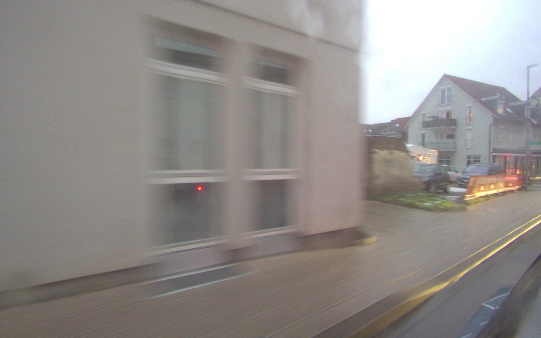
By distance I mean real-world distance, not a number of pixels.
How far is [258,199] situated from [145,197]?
6.03ft

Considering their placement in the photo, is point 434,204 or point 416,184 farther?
point 416,184

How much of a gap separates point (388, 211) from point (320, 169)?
196 inches

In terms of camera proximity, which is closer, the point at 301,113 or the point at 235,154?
the point at 235,154

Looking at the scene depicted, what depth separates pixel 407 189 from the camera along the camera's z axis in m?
11.4

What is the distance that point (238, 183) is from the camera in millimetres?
3713

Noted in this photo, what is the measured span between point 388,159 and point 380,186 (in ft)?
3.54

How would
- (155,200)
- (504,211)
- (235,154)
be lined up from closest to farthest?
1. (155,200)
2. (235,154)
3. (504,211)

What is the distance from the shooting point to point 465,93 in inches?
1356

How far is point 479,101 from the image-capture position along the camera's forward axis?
33.0 meters

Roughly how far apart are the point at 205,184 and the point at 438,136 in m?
41.5

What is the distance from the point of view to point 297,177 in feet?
14.8

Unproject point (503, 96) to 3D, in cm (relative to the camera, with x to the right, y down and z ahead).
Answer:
(2718, -766, 3207)

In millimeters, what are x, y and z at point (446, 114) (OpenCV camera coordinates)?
(23627, -6495, 36721)

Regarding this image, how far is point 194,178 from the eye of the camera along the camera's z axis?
362cm

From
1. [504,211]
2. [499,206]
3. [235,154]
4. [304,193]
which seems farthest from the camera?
[499,206]

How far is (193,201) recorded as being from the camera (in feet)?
12.8

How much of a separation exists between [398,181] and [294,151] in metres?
8.34

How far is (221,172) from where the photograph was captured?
3.81 metres

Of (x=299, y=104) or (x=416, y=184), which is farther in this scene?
(x=416, y=184)

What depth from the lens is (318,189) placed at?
176 inches

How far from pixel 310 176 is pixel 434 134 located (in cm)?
4049

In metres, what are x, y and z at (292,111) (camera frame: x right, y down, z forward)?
(0.42, -0.84, 4.48)
